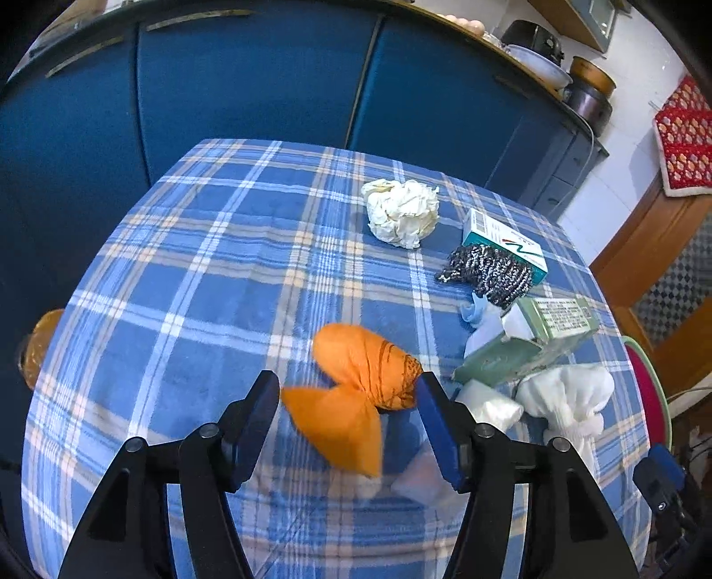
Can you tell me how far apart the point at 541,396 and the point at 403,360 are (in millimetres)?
94

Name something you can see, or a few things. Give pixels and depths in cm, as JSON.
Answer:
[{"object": "plaid tablecloth", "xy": [200, 276], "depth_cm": 15.5}, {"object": "crumpled white paper ball", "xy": [403, 212], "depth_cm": 17.2}, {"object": "teal carton", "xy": [507, 241], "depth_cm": 21.8}]

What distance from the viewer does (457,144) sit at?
1.761ft

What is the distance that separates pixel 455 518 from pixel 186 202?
0.292 metres

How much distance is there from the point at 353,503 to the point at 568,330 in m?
0.142

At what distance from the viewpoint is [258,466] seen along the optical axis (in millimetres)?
103

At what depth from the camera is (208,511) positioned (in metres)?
0.042

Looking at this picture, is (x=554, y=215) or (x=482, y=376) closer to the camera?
(x=482, y=376)

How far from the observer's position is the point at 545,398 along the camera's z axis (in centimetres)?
12.5

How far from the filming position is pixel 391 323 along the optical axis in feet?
0.536

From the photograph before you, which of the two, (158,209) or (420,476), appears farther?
(158,209)

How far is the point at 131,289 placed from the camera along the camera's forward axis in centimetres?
13.8

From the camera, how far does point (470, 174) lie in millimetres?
634

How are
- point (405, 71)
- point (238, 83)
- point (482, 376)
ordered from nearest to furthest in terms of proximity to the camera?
point (482, 376) < point (238, 83) < point (405, 71)

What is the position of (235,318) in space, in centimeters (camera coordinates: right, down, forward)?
(-6.4, 0.8, 14.4)

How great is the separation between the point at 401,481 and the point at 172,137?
1.664 feet

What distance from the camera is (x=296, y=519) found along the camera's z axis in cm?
9.1

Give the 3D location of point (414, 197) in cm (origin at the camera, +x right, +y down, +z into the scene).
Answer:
(4.3, -7.1, 17.2)
